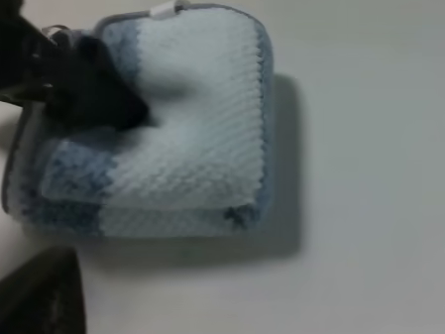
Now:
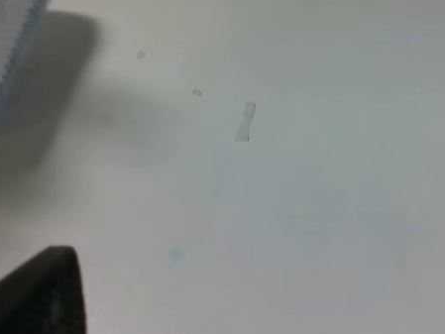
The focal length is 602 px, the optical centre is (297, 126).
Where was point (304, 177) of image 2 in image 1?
[313, 178]
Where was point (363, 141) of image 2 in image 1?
[371, 141]
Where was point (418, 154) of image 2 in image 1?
[426, 153]
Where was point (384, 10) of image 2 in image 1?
[389, 10]
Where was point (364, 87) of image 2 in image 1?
[371, 87]
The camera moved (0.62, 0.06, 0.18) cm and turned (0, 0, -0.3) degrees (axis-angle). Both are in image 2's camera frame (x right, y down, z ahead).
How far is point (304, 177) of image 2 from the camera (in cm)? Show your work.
Same point in image 1: (313, 178)
Lens distortion: small
Corrected for the turn = (313, 178) rotated by (0, 0, 0.3) degrees = (313, 178)
Disparity in x = 313 - 304 = 9 px, too small to triangulate
Depth ≈ 46.1 cm
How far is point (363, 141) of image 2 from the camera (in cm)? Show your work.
Same point in image 1: (371, 141)
Lens distortion: small
Corrected for the turn = (371, 141) rotated by (0, 0, 0.3) degrees = (371, 141)
Disparity in x = 371 - 363 = 8 px, too small to triangulate
Depth ≈ 48.9 cm
